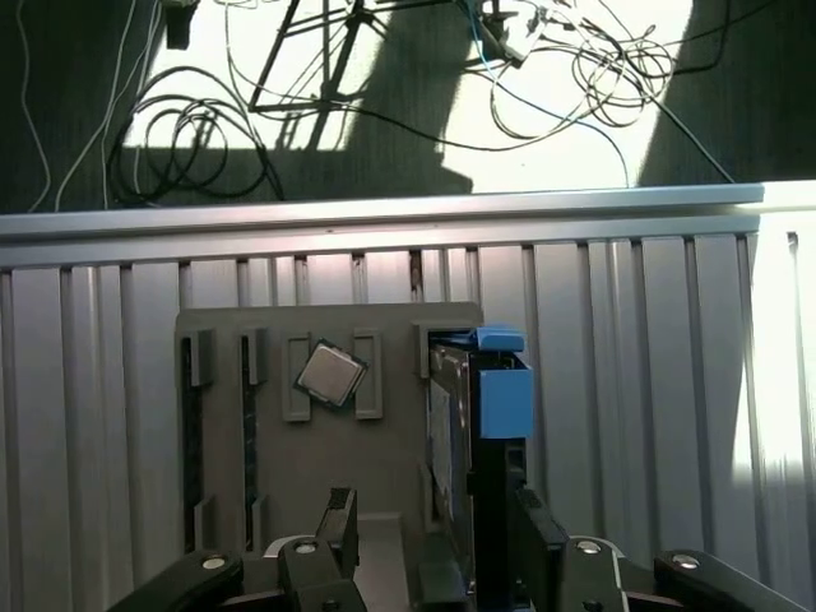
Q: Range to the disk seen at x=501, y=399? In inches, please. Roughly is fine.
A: Its depth is about 8 in.
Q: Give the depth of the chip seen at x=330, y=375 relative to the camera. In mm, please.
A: It's 328 mm away.
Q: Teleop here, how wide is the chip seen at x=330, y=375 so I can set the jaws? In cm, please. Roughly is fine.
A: Probably around 4 cm.
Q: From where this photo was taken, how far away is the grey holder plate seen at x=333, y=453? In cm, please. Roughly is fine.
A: Roughly 34 cm from the viewpoint.
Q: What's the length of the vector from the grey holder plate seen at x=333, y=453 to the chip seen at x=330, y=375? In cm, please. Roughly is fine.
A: Best guess: 5 cm.
